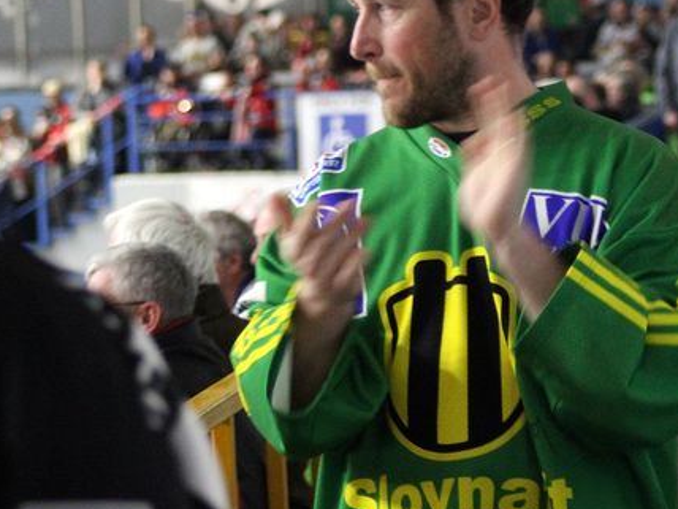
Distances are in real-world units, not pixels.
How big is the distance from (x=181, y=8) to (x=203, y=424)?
27.8 m

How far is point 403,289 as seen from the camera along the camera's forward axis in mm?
2804

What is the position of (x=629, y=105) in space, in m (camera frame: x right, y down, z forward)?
(2.07, -1.06, 14.64)

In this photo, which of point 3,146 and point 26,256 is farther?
point 3,146

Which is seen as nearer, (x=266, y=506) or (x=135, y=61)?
(x=266, y=506)

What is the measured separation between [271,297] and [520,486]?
0.45 metres

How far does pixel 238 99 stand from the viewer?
2119 cm

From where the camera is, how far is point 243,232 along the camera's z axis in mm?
6726

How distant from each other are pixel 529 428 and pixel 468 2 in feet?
1.97

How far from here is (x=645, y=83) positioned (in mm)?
20232

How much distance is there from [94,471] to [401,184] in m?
1.45

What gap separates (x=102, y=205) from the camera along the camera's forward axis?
877 inches

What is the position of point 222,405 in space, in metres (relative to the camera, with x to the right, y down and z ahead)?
(-0.21, 0.27, 3.75)

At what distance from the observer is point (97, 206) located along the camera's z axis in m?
22.3

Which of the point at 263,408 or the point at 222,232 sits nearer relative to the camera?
the point at 263,408

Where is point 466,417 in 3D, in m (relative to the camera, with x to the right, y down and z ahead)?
(0.17, 0.22, 2.76)

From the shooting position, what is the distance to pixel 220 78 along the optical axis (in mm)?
23302

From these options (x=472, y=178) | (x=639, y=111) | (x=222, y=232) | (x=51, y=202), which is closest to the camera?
(x=472, y=178)

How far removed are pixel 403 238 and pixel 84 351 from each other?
1375mm

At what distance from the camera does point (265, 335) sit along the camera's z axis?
9.02 feet

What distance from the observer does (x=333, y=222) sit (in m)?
2.50

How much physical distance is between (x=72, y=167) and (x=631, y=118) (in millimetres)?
9954

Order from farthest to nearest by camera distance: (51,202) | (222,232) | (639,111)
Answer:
1. (51,202)
2. (639,111)
3. (222,232)
